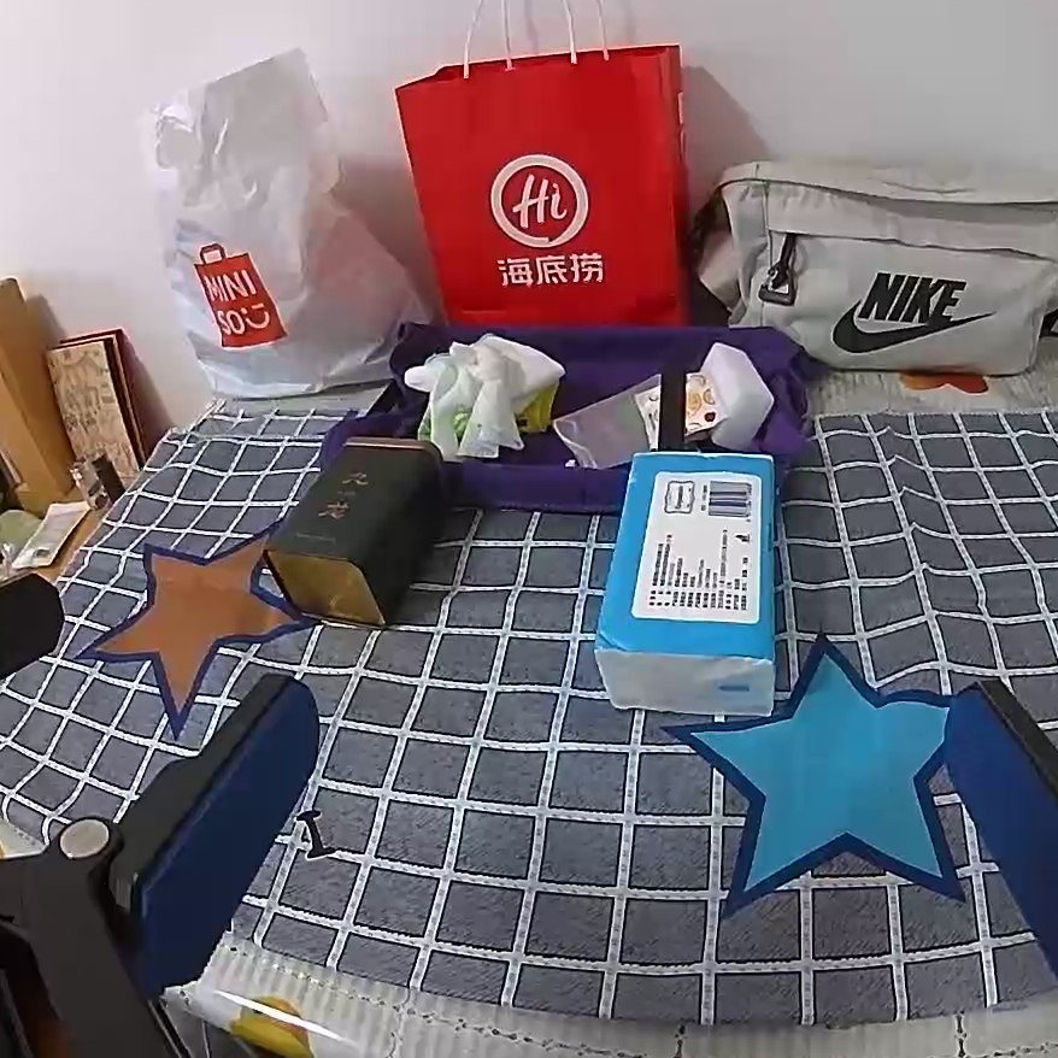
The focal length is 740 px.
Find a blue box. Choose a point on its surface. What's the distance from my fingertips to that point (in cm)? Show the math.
Where the fingertips would meet: at (639, 675), depth ≈ 12.9 cm
Blue box: at (687, 627), depth ≈ 36.3 cm
Ahead = object depth - fingertip depth = 36.3 - 12.9 = 23.4 cm
Right of the fingertips ≈ 2.6 cm
Down from the fingertips ≈ 4.1 cm
Total distance = sqrt(ahead^2 + right^2 + down^2) = sqrt(23.4^2 + 2.6^2 + 4.1^2) = 23.9 cm
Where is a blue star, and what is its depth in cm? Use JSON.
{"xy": [834, 774], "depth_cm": 34.3}
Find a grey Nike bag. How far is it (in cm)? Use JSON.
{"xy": [881, 268], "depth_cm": 58.8}
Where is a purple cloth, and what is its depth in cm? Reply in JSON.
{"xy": [606, 360], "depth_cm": 66.6}
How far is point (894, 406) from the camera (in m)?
0.60
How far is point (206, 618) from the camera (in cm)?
45.7
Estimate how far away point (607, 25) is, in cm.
61.2
